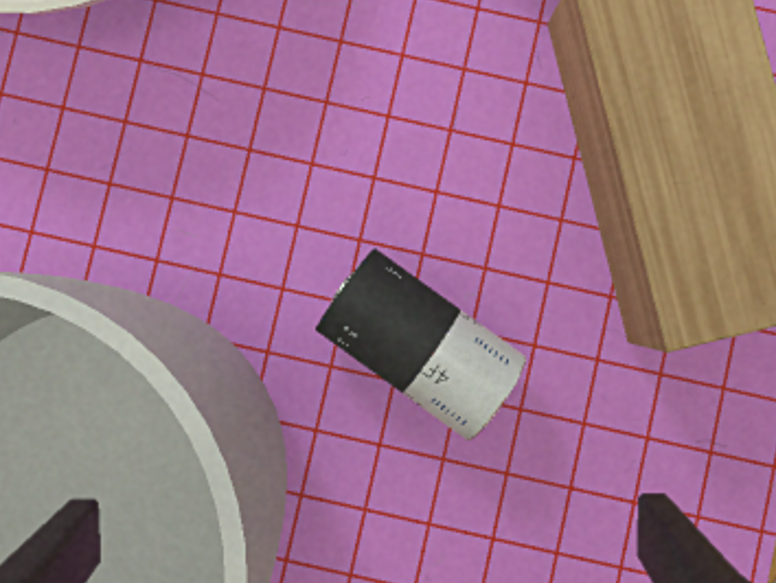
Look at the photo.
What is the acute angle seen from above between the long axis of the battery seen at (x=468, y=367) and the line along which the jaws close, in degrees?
36 deg.
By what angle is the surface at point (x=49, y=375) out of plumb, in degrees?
90 deg.
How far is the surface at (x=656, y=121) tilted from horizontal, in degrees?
0 deg.
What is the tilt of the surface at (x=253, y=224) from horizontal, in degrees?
0 deg.
